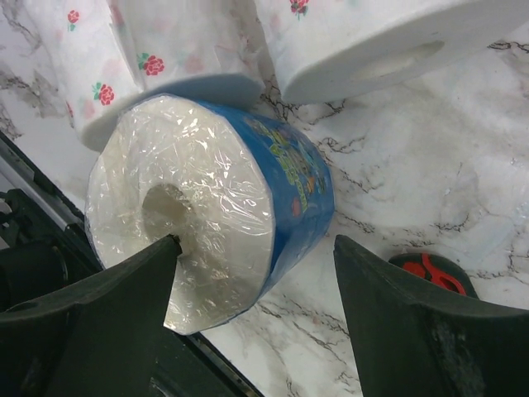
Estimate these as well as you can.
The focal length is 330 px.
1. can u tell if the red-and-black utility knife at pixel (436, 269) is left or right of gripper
Right
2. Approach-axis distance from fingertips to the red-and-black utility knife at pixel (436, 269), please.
0.008 meters
